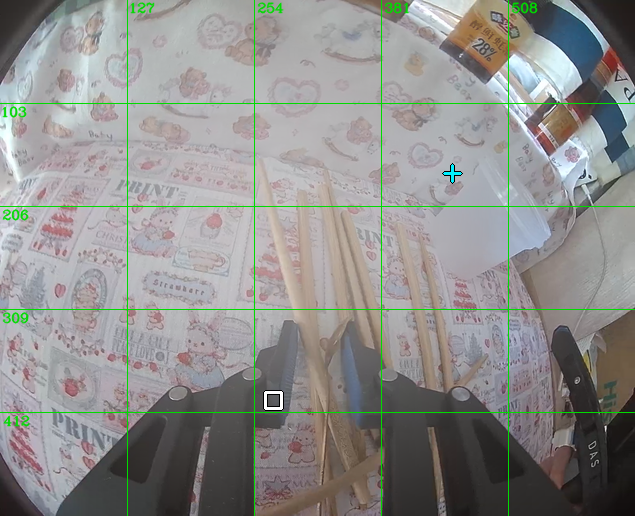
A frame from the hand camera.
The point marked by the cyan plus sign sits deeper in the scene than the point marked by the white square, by 144 mm.
